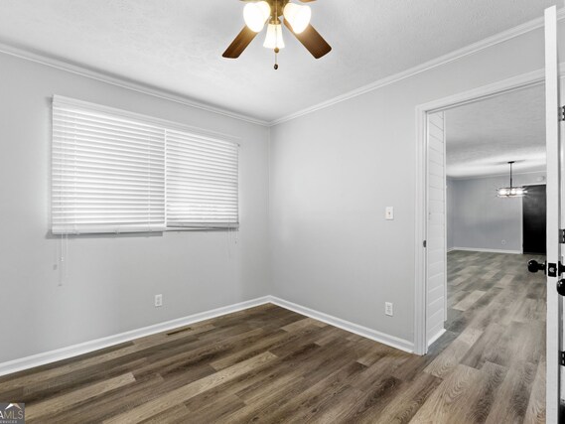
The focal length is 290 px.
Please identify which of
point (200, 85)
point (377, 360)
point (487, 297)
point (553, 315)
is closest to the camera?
point (553, 315)

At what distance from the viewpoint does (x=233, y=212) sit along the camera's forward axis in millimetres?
3707

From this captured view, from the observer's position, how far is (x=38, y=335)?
236cm

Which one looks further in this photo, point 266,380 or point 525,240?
point 525,240

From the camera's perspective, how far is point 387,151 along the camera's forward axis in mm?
2827

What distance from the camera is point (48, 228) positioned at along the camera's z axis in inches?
95.6

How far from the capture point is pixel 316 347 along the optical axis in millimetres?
2727

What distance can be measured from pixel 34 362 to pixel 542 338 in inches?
184

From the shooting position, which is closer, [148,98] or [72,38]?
[72,38]

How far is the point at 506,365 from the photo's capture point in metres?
2.40

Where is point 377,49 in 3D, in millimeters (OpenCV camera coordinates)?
(763, -1304, 2306)

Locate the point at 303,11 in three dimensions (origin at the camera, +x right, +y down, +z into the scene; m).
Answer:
(0.11, -1.06, 1.51)

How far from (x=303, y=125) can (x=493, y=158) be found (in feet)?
18.0

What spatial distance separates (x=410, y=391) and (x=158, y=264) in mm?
2549

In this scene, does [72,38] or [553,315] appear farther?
[72,38]

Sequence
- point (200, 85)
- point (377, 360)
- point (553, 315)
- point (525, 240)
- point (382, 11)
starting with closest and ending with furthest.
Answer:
1. point (553, 315)
2. point (382, 11)
3. point (377, 360)
4. point (200, 85)
5. point (525, 240)

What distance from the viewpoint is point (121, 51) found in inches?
90.3

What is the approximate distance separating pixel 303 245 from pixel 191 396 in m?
2.09

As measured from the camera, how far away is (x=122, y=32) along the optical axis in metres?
2.07

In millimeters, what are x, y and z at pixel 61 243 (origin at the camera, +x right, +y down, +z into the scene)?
(-1932, 277, 2478)

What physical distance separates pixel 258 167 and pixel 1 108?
259 cm

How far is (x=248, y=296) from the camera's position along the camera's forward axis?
3.84 m

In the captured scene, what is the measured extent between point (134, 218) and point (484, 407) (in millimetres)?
3222
